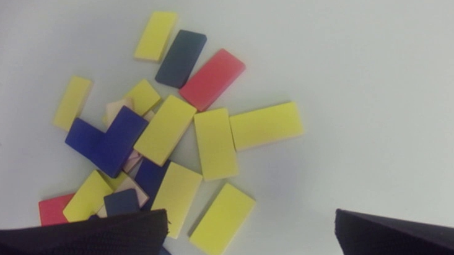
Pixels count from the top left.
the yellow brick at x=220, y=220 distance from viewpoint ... 16cm
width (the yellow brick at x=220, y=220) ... 2cm
